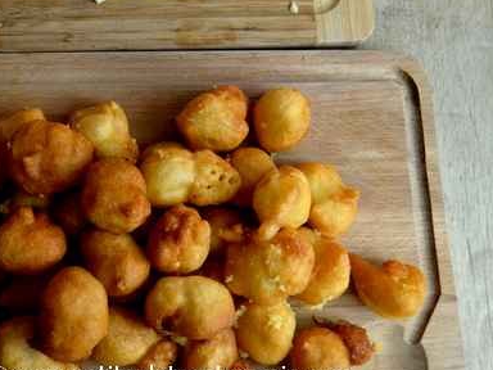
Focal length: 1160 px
Is the width of the golden brown fritter seen at (x=72, y=315) above 2.9 inches?
A) Yes
B) No
-> B
Say the depth of the golden brown fritter seen at (x=72, y=315).
A) 153 inches
B) 26 inches
C) 84 inches
D) 47 inches
-> B
